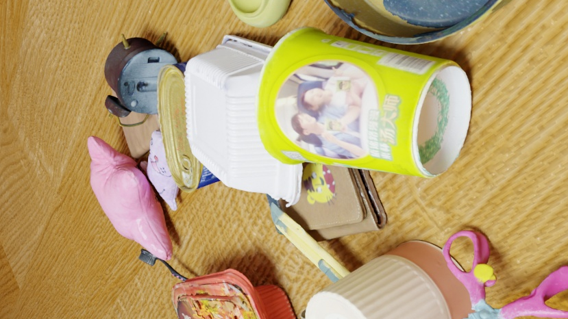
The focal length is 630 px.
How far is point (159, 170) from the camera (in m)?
0.775
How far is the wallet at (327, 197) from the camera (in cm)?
57.7
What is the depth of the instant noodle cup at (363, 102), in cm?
45.9
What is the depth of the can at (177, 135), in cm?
70.8
